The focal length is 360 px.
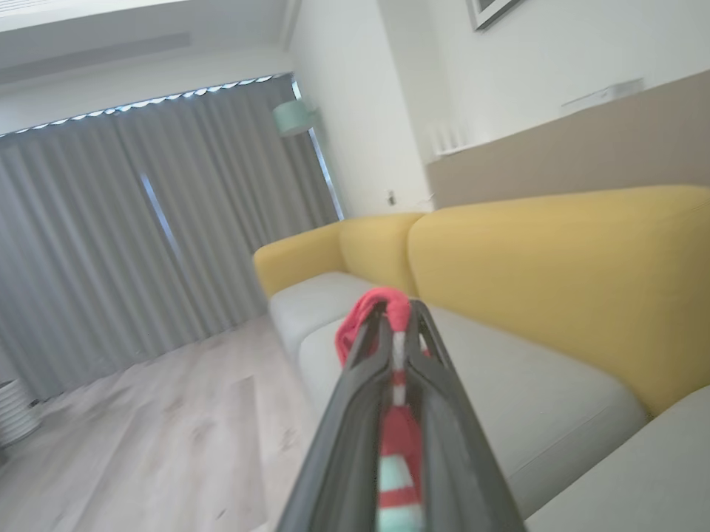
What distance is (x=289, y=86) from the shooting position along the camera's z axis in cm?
358.6

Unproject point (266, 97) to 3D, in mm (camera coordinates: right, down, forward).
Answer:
(-817, -1585, 3535)

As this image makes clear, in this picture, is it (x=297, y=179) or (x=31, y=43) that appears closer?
(x=31, y=43)

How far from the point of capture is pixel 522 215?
0.971m

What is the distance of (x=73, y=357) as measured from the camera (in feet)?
10.774

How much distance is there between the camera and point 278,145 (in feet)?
11.798

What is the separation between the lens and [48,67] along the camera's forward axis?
2.891 meters

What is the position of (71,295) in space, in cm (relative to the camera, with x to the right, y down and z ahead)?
(-239.5, 25.7, 324.5)

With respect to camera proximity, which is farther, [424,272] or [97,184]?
[97,184]

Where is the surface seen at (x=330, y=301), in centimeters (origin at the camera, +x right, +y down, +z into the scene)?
(-12.5, 18.8, 190.2)

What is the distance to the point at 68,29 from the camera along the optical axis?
99.61 inches

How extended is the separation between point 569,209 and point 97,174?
362.9 cm

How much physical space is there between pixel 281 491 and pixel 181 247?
2763 millimetres

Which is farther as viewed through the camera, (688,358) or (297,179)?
(297,179)

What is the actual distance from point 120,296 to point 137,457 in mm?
1988

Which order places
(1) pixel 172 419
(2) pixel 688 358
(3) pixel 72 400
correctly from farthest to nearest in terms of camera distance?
1. (3) pixel 72 400
2. (1) pixel 172 419
3. (2) pixel 688 358

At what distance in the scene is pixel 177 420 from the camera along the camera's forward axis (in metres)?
1.995

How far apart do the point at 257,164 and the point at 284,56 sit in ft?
3.347

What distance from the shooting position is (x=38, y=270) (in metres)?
3.165

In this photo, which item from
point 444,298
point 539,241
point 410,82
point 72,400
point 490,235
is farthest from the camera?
point 72,400

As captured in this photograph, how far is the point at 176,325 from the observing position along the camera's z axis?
347.8cm

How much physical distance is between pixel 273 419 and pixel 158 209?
8.103 feet

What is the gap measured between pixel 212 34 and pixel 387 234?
246.3cm
